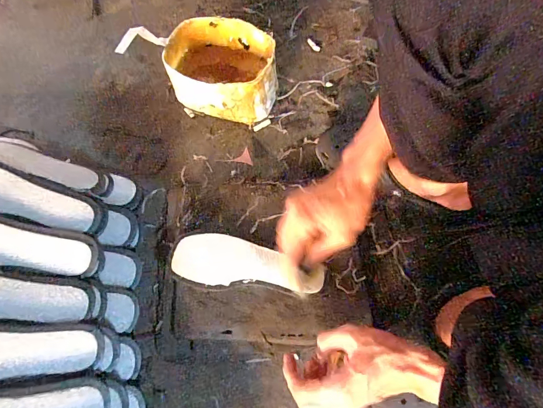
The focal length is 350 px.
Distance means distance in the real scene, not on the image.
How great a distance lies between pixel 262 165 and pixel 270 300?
239 millimetres

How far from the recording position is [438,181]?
478mm

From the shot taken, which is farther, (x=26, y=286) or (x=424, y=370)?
(x=26, y=286)

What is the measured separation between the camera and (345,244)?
432 mm

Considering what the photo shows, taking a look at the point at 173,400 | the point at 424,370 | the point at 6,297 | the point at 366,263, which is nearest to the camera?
the point at 424,370

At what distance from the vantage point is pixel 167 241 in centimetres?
57.4

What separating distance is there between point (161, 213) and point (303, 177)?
253 mm

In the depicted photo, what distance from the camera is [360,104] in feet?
2.236

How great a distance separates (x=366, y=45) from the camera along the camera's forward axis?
2.399 ft

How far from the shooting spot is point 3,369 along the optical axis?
1.387 feet

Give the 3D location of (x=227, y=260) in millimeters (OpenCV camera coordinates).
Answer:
(-67, 85, 544)

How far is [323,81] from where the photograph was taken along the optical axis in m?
0.718

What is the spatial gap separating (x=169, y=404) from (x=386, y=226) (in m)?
0.414

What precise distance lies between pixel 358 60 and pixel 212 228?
0.463m

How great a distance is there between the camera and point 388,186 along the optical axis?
558 millimetres

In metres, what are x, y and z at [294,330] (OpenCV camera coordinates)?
(0.033, 0.181, 0.527)

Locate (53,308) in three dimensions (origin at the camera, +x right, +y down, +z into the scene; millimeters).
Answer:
(-287, 136, 464)

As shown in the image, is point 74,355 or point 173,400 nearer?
point 74,355

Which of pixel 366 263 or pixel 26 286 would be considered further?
pixel 366 263

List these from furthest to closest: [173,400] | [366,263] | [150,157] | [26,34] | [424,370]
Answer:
1. [26,34]
2. [150,157]
3. [366,263]
4. [173,400]
5. [424,370]

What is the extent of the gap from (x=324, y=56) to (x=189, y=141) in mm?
340

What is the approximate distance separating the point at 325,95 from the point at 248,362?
0.501 metres

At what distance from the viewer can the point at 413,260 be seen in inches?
21.89
